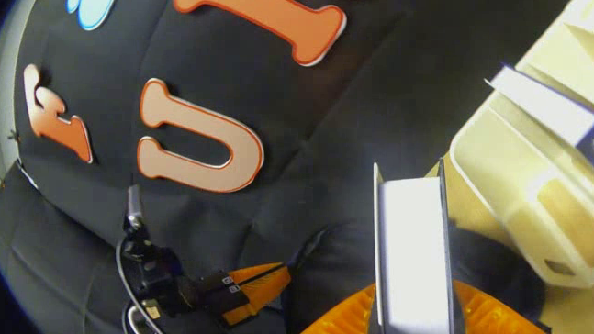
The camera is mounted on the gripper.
Checking the white book at (x=412, y=261) against the surface at (x=336, y=91), the one with less depth is the white book at (x=412, y=261).
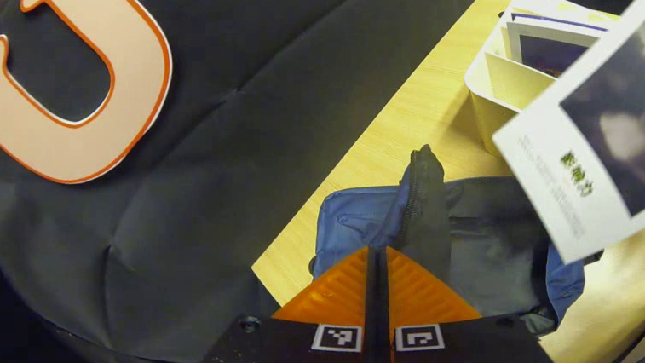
Checking the surface at (x=526, y=34) against the bookshelf at (x=492, y=80), the one with less depth is the surface at (x=526, y=34).
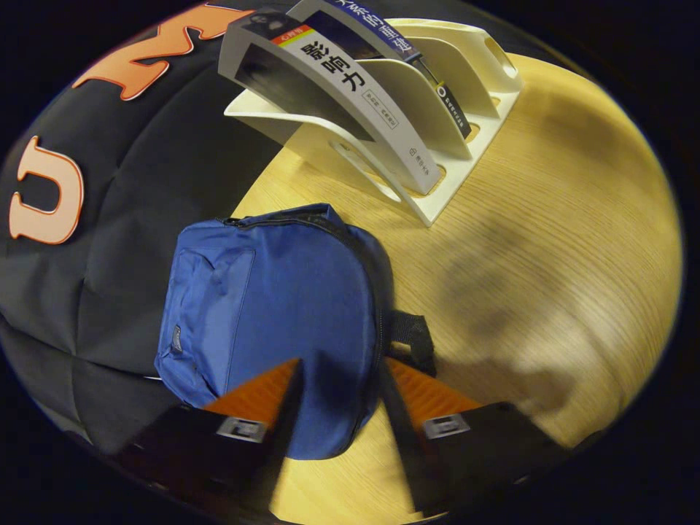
Checking the schoolbag at (x=282, y=306) against the bookshelf at (x=448, y=116), the one with less depth is the bookshelf.
